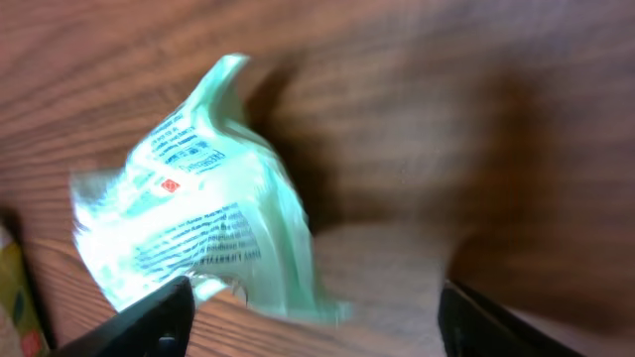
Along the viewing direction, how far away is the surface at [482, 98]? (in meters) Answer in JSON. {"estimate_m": 0.086}
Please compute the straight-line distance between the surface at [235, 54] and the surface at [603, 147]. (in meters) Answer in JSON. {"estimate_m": 0.112}
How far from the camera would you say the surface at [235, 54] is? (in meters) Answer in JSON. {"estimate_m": 0.115}
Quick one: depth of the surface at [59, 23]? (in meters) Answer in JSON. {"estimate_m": 0.151}
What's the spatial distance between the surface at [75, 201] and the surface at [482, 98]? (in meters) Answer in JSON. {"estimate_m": 0.205}
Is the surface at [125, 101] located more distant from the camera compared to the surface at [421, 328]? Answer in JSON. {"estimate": true}
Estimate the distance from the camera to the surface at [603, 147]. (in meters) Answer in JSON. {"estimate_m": 0.078}
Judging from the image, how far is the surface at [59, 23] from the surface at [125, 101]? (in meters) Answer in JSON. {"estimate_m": 0.054}
